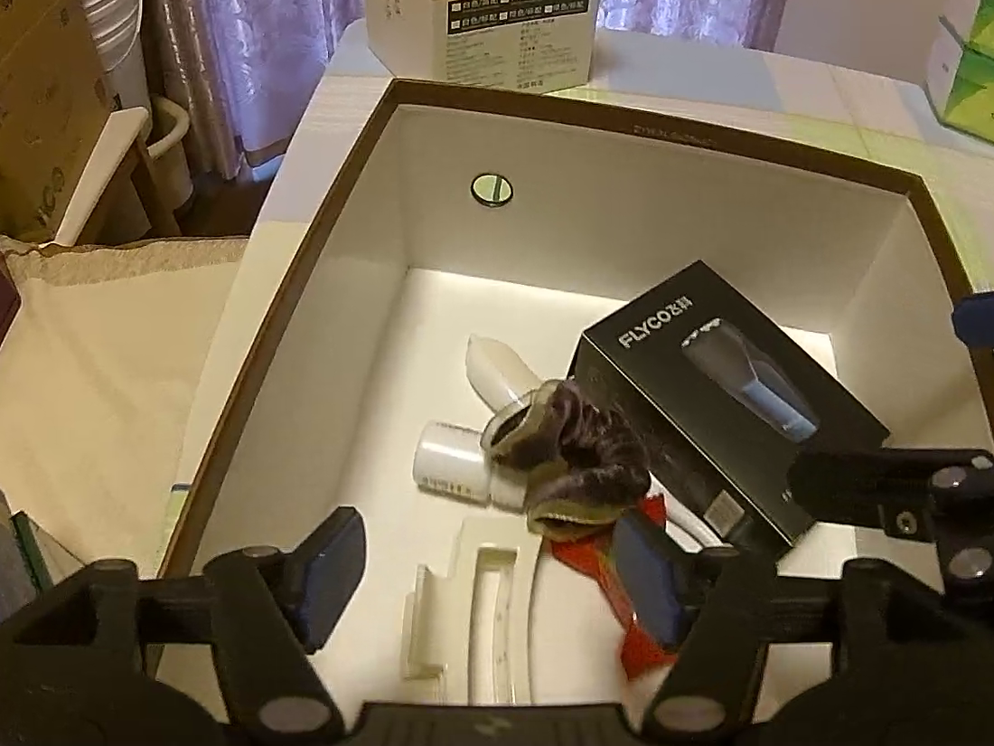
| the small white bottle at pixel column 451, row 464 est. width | 2.6 centimeters |
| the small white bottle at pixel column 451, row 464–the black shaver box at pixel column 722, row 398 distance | 10.7 centimeters |
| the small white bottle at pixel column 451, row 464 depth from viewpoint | 25.5 centimeters |
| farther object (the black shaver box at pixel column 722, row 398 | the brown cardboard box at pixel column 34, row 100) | The brown cardboard box |
